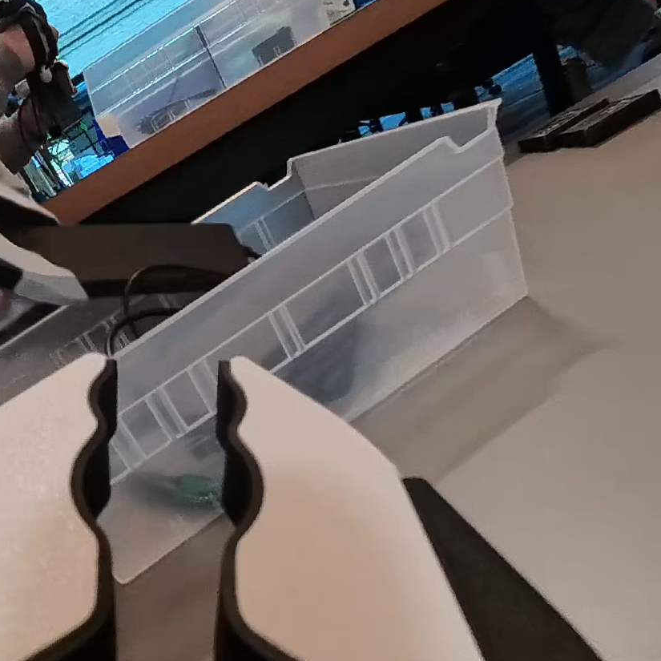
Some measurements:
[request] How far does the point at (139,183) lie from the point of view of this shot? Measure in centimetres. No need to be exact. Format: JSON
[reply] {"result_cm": 58}
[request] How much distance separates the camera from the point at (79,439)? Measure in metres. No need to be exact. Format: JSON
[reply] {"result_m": 0.09}
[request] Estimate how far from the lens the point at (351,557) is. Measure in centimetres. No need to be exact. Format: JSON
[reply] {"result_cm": 8}
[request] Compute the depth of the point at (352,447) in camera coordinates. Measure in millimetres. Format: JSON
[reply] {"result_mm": 104}
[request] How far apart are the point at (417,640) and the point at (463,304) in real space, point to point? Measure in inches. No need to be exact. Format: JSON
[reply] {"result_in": 12}
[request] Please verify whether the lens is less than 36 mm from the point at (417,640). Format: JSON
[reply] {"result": false}
